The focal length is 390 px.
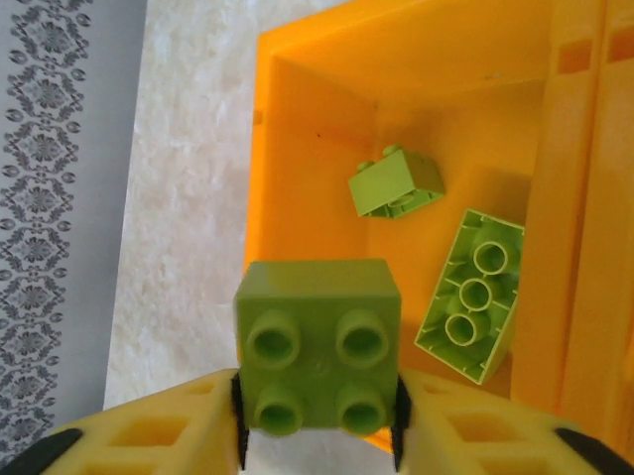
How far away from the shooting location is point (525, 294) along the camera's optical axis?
0.10 metres

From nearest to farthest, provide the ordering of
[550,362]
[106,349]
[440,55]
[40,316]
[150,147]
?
1. [550,362]
2. [440,55]
3. [150,147]
4. [40,316]
5. [106,349]

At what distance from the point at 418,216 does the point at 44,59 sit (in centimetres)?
45.3

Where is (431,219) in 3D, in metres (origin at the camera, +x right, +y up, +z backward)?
(0.056, 0.009, -0.192)

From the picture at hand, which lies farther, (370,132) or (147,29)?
(147,29)

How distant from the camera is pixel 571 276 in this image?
0.299ft

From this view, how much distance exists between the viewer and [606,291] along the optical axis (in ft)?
0.28

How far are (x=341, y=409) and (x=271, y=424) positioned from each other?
0.051ft

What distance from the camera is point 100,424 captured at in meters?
0.07

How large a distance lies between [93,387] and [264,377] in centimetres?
58.2

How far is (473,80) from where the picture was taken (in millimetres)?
169

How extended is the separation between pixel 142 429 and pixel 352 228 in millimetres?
152

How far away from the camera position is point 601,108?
86 mm

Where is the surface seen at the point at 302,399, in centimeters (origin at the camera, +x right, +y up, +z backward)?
(-0.3, -3.3, -8.0)

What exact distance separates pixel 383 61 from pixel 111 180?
1.450 ft

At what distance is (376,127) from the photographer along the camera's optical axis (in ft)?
0.69

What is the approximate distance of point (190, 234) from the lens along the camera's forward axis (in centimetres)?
35.2

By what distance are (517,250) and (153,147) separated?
1.210 feet

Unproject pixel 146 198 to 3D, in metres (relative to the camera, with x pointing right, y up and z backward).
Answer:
(-0.182, 0.041, -0.414)

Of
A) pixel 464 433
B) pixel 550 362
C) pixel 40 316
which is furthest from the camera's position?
pixel 40 316

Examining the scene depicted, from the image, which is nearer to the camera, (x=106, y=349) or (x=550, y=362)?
(x=550, y=362)

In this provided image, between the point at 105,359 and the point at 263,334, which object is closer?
the point at 263,334

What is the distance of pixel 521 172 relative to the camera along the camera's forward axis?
164 mm
